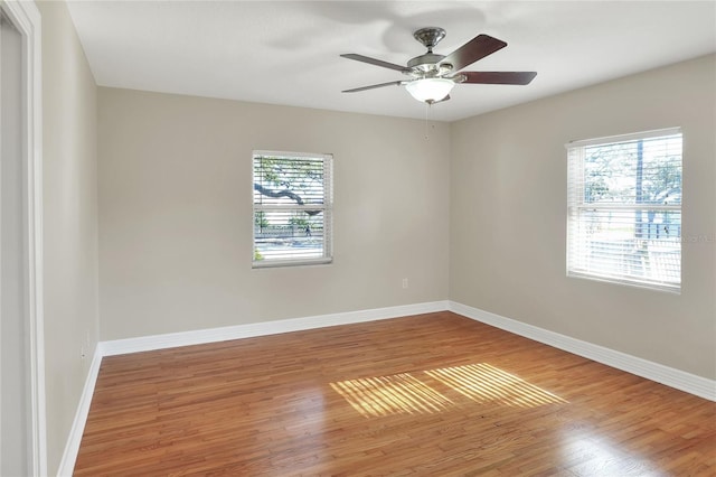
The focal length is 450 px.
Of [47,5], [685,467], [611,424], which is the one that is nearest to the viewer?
[47,5]

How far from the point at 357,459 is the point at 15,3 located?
95.3 inches

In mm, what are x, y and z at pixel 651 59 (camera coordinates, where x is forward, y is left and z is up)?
(3234, -2132, 1295)

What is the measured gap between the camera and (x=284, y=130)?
4742mm

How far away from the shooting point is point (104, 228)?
159 inches

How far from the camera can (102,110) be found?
3.98 m

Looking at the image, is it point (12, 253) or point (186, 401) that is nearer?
point (12, 253)

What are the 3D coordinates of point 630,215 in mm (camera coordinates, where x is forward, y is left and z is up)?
(3736, -2285, 192)

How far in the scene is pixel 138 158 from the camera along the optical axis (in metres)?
4.12

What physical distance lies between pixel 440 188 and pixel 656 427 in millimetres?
3573

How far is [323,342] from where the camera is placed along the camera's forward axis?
4.48 meters

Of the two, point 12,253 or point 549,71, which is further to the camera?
point 549,71

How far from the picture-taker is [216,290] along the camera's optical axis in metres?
4.49

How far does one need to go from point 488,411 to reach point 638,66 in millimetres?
2801

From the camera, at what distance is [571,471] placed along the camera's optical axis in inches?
89.6

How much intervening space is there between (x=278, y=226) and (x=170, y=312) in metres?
1.37

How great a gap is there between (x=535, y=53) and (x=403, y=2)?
1.24 m

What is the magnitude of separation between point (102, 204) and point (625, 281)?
4619 millimetres

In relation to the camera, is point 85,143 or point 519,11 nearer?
point 519,11

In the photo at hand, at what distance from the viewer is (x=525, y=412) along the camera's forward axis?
2.94 m

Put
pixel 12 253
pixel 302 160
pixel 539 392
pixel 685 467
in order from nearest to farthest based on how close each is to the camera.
1. pixel 12 253
2. pixel 685 467
3. pixel 539 392
4. pixel 302 160

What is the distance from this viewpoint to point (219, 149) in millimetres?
4438

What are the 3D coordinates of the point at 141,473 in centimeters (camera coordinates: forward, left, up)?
(226, 110, -119)
